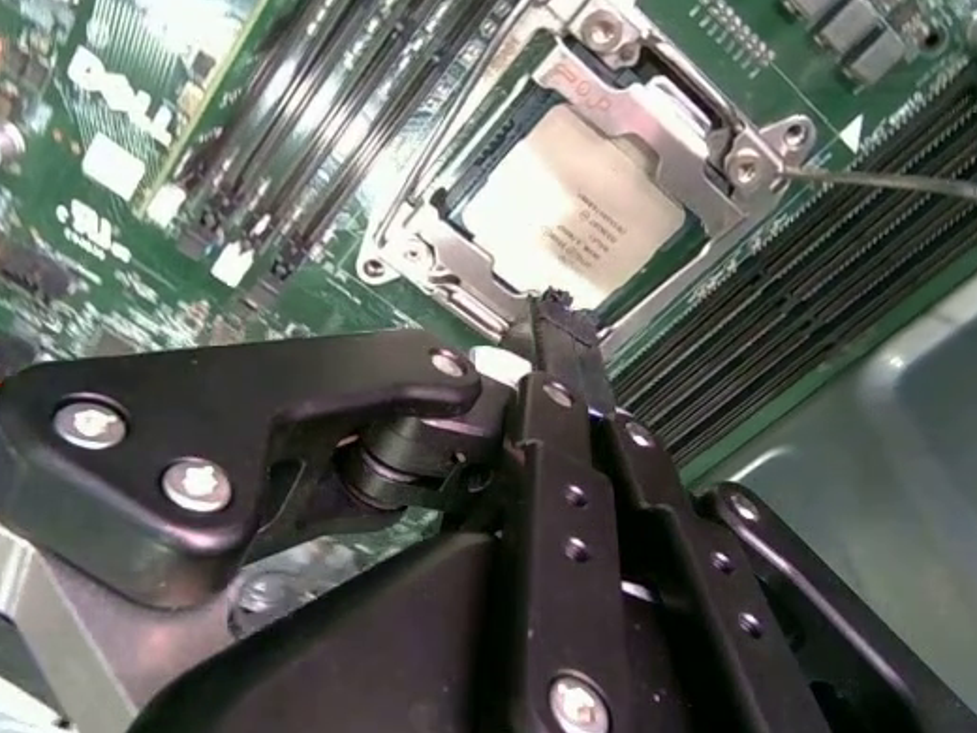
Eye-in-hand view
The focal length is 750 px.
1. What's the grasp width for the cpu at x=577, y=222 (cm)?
4.3 cm
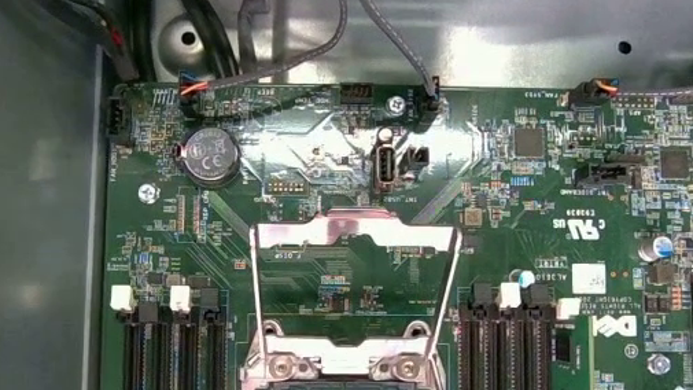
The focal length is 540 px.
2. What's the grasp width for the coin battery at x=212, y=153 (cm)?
2.2 cm
